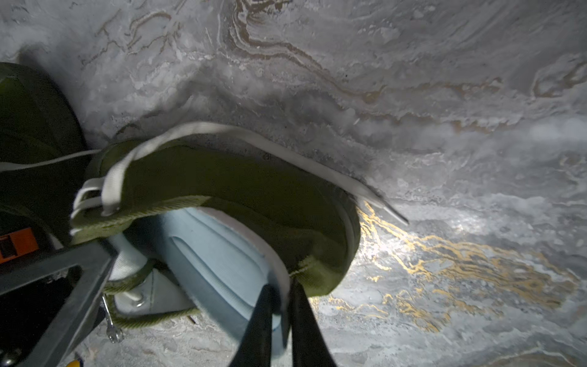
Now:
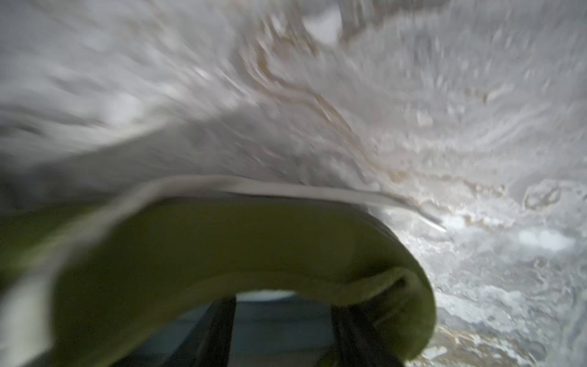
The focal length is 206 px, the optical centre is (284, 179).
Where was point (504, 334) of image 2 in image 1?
[524, 245]
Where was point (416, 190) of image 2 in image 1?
[392, 107]
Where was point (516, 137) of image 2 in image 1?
[510, 15]
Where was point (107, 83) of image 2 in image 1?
[160, 84]
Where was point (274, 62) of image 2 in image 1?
[252, 30]
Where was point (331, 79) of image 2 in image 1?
[297, 27]
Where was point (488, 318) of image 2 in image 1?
[499, 229]
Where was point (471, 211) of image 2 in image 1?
[460, 115]
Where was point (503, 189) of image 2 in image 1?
[499, 82]
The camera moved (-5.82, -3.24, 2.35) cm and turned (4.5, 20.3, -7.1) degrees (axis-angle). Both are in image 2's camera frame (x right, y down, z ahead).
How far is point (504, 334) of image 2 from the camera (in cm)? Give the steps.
In image 1: (524, 245)
Lens distortion: small, but non-square pixels can throw off triangulation
Depth by eye ≈ 13.5 cm
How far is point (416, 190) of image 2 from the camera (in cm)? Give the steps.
In image 1: (392, 107)
Lens distortion: small
Without the rotation = (392, 107) rotated by (-4.5, -20.3, 7.1) degrees = (315, 139)
Disparity in x = 315 - 416 = -101 px
Pixels from centre = 315 - 284 = 31 px
Depth = (focal length · move right - pixels from centre · move ahead) / disparity = (206 · (-5.82) - 31 · 2.35) / (-101) = (-1198.92 - 72.85) / (-101) = -1271.77 / (-101) = 12.6 cm
